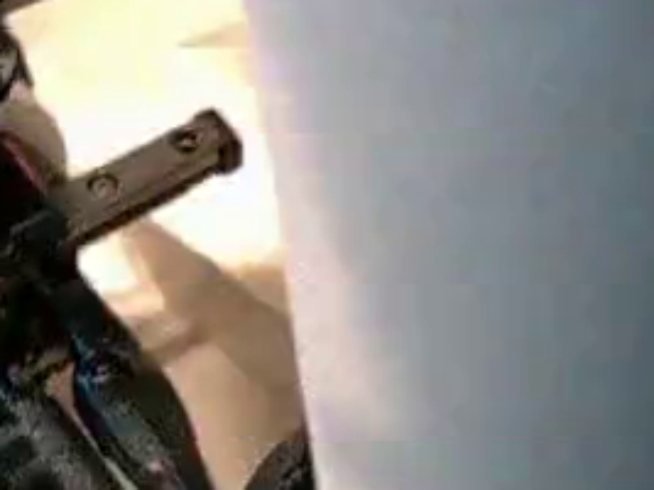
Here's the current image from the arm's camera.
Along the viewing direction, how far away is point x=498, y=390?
Roughly 4.9 cm
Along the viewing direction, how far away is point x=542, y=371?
Roughly 4.8 cm
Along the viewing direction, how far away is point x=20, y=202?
Roughly 24.1 cm
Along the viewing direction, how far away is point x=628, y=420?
Roughly 4.7 cm
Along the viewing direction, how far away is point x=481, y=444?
Roughly 5.2 cm
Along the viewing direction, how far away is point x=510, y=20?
Roughly 4.0 cm
